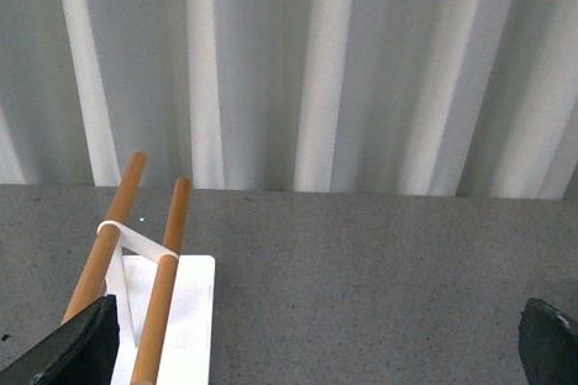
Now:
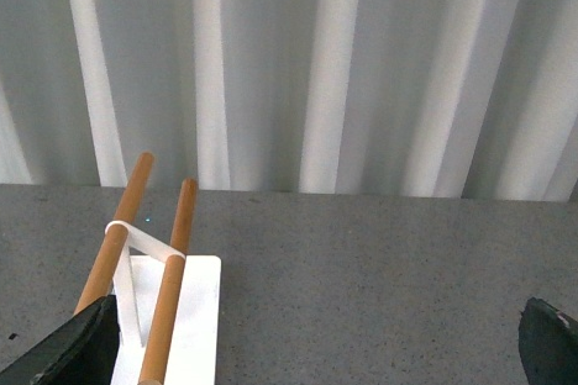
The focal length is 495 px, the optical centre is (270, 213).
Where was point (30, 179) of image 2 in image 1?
[23, 179]
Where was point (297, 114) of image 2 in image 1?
[291, 112]
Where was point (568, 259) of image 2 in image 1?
[563, 257]
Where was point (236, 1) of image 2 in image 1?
[229, 0]
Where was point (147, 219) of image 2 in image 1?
[141, 218]
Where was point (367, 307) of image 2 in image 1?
[362, 306]
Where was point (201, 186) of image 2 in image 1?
[195, 186]
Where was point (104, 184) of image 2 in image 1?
[98, 184]
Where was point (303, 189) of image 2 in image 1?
[297, 187]
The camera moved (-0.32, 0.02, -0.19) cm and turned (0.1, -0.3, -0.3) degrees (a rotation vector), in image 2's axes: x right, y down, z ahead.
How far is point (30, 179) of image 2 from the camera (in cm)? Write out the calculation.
Same point in image 1: (23, 179)
Lens distortion: small
Corrected for the turn = (23, 179) rotated by (-0.1, 0.3, 0.3) degrees = (26, 179)
Parallax in x = 26 - 30 = -4 px, too small to triangulate
Depth ≈ 68.1 cm
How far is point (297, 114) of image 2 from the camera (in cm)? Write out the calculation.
Same point in image 1: (291, 112)
Lens distortion: small
Corrected for the turn = (291, 112) rotated by (-0.1, 0.3, 0.3) degrees = (294, 113)
Parallax in x = 294 - 297 = -3 px, too small to triangulate
Depth ≈ 66.2 cm
